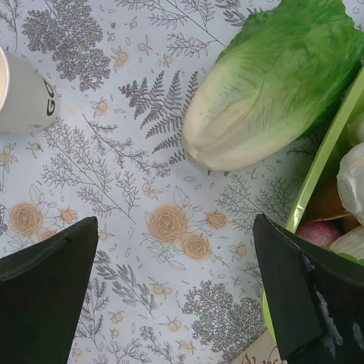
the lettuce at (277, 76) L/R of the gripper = Right.
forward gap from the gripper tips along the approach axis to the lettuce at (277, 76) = 13.1 cm.
